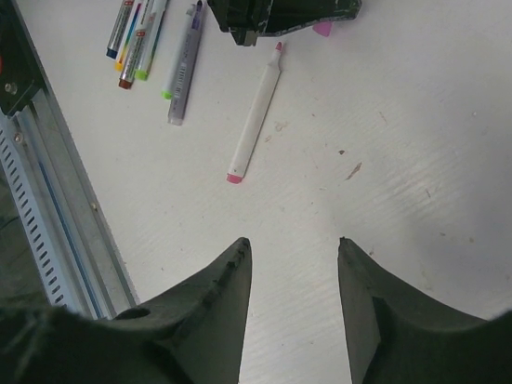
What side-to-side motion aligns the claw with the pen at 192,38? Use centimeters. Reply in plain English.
The TCP must translate sideways to align with the pen at 192,38, by 8.7cm to the left.
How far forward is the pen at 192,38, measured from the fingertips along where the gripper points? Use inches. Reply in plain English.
Moving straight along its axis, the tool tip reaches the level of the pen at 192,38 after 8.4in.
